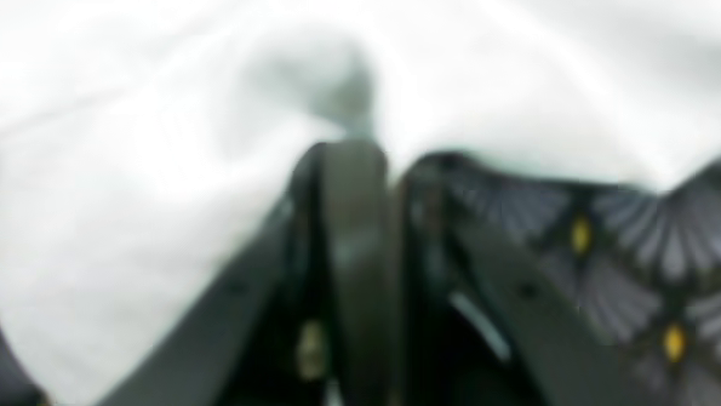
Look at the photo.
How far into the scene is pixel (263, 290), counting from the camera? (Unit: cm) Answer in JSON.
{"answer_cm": 8.4}
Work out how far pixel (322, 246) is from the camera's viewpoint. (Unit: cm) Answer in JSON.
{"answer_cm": 9.6}
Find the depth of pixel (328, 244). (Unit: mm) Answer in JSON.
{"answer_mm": 95}
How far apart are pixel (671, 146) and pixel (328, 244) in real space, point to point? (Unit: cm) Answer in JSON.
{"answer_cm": 6.9}
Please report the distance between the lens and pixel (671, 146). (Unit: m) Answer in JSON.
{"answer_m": 0.120}
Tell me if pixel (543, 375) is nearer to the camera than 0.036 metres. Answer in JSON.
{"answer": false}
